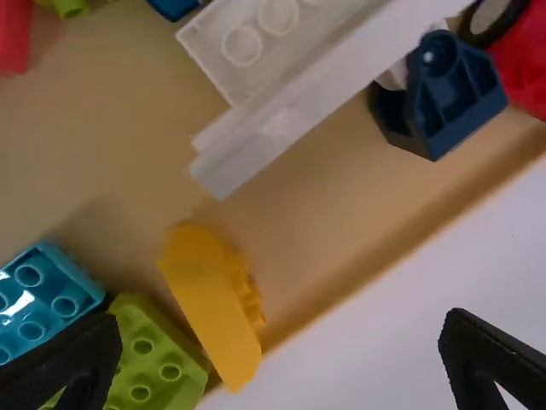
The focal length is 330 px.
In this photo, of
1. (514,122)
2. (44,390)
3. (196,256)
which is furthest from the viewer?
(514,122)

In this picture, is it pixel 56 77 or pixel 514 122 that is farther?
pixel 514 122

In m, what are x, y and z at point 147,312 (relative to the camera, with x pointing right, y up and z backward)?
(-0.055, -0.043, -0.136)

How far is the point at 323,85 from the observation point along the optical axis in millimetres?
95

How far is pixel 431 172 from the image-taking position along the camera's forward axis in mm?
150

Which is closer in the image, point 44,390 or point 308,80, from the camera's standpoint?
point 44,390

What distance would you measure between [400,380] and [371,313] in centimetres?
5.0

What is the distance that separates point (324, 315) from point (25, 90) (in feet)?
0.51

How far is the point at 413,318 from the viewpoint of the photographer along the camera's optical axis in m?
0.17

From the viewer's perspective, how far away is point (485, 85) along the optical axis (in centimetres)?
11.2

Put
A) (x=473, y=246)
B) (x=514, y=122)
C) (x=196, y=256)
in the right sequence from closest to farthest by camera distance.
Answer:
(x=196, y=256) < (x=514, y=122) < (x=473, y=246)

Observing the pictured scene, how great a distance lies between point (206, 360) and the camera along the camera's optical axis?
15.3 cm

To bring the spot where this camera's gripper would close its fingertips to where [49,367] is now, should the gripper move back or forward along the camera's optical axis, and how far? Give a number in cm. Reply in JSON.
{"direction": "back", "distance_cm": 2.8}

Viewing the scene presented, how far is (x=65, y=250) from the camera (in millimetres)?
140

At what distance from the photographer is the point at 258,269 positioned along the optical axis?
15.3 cm

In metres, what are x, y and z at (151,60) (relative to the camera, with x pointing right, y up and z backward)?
(-0.048, 0.055, -0.124)

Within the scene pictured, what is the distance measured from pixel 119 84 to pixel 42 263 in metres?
0.07

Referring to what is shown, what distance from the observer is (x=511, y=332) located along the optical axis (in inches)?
7.38

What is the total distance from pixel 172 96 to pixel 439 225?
0.430ft

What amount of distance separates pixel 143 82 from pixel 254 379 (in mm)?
150

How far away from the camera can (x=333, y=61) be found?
9.3 centimetres

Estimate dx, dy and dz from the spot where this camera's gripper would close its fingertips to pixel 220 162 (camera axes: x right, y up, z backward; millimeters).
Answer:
(-18, 48, -3)

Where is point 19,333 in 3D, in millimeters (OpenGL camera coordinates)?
(-97, -47, -123)

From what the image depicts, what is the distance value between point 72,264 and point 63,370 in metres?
0.07

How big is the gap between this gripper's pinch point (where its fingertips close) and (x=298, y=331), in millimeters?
70

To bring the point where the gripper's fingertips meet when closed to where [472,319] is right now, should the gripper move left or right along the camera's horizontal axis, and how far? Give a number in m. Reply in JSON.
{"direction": "right", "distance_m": 0.048}

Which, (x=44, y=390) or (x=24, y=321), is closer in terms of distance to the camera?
(x=44, y=390)
